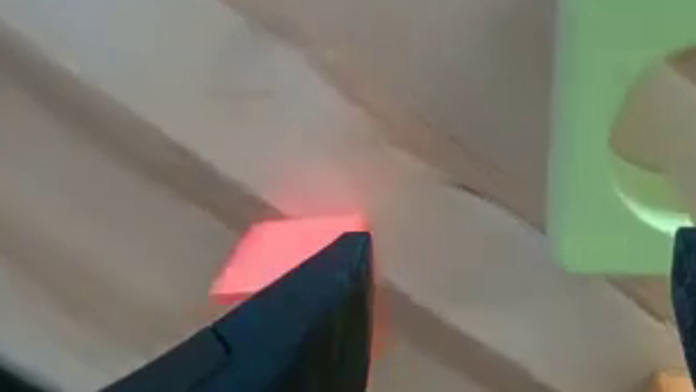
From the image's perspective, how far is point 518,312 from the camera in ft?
0.638

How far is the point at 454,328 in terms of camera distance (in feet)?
0.658

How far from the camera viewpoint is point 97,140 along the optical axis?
0.194m

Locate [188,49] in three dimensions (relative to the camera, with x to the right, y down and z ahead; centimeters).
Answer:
(-3.6, -3.4, 17.8)

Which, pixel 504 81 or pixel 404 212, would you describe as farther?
pixel 404 212

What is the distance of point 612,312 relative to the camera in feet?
0.619

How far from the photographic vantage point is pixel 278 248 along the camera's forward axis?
181 mm

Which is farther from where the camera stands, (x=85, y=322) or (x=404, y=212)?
(x=85, y=322)

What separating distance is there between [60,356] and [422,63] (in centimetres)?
13.8

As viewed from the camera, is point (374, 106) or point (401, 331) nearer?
point (374, 106)

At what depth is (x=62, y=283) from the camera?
0.218 meters

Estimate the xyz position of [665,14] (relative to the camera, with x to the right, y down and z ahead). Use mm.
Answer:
(59, -34, 130)

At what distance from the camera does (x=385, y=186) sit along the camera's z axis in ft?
0.605

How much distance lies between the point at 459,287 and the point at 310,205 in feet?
0.144

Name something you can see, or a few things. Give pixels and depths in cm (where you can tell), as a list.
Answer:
- curved notch (626, 111)
- small red block (271, 253): 18.0 cm

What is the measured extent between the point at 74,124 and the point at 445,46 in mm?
94

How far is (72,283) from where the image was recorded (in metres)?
0.217

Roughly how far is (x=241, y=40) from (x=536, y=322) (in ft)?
0.339
